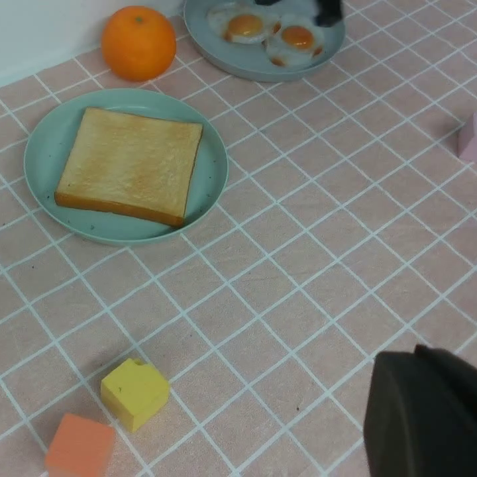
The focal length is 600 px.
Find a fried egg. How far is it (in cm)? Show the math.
Location: (295, 42)
Endpoints: (266, 40), (322, 40)
Size in the image = 322 - 266 = 56 px
Real size: about 6.5 cm
Distance from the camera = focal length * real size / size in the image = 600 * 6.5 / 56 = 69.6 cm
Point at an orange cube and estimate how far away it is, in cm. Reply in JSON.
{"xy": [83, 441], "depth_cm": 39.4}
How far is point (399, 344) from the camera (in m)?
0.503
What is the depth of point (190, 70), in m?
0.697
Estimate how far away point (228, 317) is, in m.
0.506
